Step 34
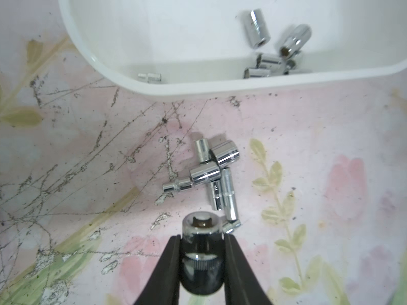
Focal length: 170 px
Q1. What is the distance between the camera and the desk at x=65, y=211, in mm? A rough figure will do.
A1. 146

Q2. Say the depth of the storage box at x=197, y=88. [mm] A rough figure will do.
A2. 96

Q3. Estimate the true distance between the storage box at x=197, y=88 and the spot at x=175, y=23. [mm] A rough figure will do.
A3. 99

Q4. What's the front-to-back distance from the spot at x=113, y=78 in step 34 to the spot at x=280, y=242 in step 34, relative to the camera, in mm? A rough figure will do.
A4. 88

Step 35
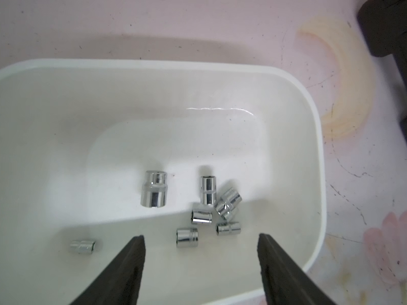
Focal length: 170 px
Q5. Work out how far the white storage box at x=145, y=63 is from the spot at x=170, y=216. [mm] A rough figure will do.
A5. 134

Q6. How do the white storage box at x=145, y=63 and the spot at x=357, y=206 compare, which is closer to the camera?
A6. white storage box at x=145, y=63

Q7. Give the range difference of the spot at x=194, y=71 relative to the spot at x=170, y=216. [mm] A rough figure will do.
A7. -56

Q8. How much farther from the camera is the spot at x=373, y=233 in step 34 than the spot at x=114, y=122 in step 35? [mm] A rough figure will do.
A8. 32

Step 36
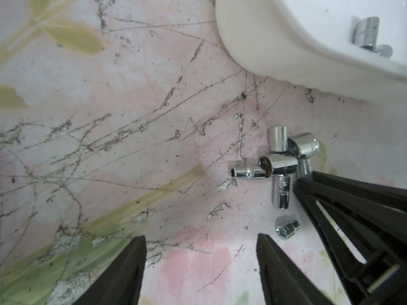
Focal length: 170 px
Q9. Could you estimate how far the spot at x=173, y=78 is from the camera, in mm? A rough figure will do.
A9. 118

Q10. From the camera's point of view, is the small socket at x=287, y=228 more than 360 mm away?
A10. No

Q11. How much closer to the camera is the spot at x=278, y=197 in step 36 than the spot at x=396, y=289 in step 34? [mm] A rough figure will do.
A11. 58

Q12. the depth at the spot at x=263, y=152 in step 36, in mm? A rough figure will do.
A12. 144

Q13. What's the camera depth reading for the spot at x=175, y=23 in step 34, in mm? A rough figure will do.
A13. 154

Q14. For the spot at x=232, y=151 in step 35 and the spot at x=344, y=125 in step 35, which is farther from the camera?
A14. spot at x=344, y=125 in step 35

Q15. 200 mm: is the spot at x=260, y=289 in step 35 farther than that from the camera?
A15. No

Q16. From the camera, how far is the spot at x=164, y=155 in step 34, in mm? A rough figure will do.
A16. 158

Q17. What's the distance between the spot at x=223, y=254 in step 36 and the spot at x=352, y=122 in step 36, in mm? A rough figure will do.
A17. 176

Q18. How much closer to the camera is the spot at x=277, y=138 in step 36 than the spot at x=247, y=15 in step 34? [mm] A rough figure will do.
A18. 25

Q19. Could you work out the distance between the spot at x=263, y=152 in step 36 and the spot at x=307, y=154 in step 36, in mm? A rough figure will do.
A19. 33

